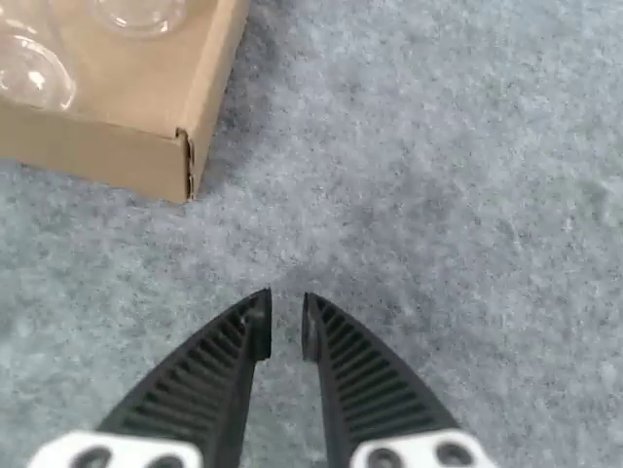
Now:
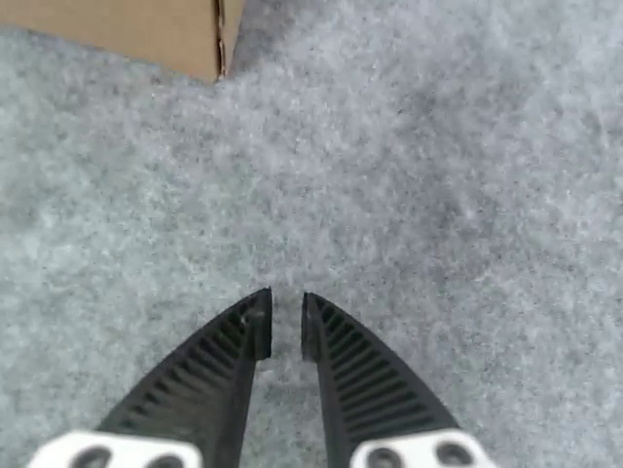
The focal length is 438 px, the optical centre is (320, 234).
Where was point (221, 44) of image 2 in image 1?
[190, 177]
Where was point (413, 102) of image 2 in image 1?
[355, 216]
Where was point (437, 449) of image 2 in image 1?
on the gripper
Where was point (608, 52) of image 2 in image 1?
[514, 171]
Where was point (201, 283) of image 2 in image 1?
hidden
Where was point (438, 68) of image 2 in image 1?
[374, 188]
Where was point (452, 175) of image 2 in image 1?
[391, 277]
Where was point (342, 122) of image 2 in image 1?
[294, 234]
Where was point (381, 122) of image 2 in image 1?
[328, 233]
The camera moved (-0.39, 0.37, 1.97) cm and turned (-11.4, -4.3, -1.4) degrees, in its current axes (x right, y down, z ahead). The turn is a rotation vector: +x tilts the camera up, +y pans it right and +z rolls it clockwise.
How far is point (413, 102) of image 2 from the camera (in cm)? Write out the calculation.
In image 1: (355, 216)
Lens distortion: small
With the camera's turn undone = (355, 216) rotated by (11.4, 4.3, 1.4) degrees = (391, 128)
Parallax in y = 128 - 102 = 26 px
Pixels from centre = 128 - 234 = -106 px
Depth = (focal length * move down - pixels from centre * move ahead) / parallax = (438 * 0.37 - (-106) * 1.97) / 26 = (162.06 - (-208.82)) / 26 = 370.88 / 26 = 14.3 cm
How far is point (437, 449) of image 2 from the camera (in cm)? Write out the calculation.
In image 1: it moves with the camera, so can't triangulate
Estimated depth: about 7.5 cm
